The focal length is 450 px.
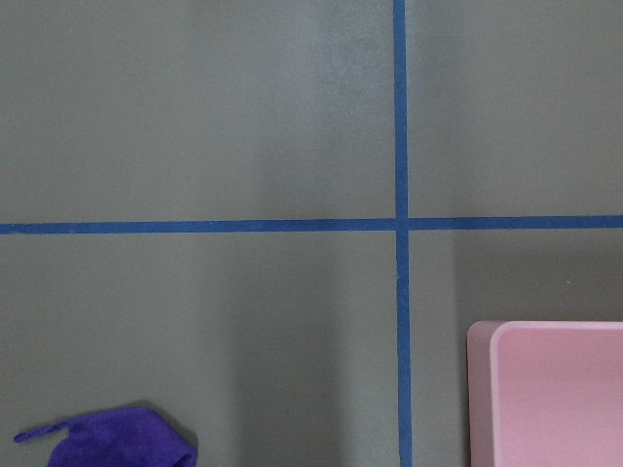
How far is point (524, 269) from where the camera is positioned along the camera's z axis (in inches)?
14.03

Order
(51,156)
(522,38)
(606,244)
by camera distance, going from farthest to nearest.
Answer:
(51,156) > (522,38) > (606,244)

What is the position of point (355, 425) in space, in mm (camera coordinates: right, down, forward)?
(34, 155, 360)

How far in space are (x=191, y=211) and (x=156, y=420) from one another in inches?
6.95

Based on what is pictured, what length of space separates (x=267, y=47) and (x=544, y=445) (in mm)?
394

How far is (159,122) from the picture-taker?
1.324ft

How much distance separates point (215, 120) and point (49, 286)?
21.0 cm

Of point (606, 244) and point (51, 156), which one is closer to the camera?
point (606, 244)

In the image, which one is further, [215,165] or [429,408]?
[215,165]

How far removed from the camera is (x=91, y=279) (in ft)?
1.304

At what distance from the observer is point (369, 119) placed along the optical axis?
38.2cm

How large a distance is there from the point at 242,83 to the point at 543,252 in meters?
0.289

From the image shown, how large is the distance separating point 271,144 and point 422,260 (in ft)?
0.531

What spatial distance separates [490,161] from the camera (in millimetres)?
367

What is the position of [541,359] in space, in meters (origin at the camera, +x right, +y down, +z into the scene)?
(0.175, 0.098, 0.344)

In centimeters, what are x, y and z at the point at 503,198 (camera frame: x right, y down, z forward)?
(15.4, -2.7, 36.3)

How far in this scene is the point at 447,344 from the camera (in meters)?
0.358

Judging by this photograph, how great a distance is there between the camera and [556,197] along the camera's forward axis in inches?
14.13

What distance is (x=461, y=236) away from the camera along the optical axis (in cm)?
36.4

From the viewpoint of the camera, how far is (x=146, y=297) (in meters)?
0.390

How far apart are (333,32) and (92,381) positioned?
0.369 metres

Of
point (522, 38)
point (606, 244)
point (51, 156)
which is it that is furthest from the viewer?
point (51, 156)
